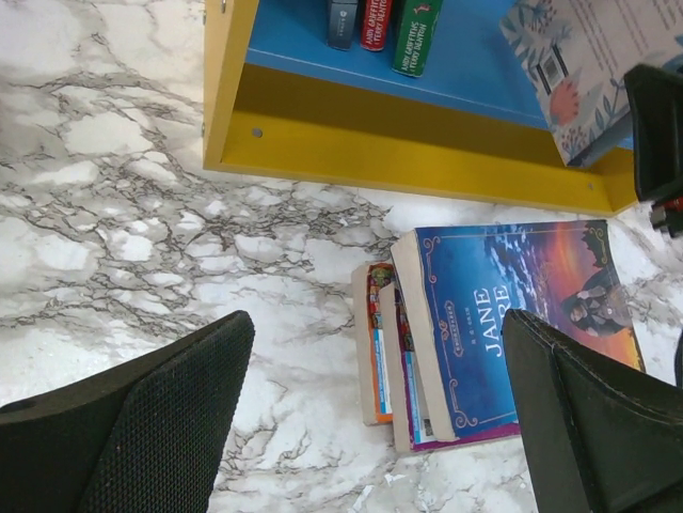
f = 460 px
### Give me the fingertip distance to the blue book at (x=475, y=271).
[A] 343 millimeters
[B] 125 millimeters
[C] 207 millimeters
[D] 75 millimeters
C

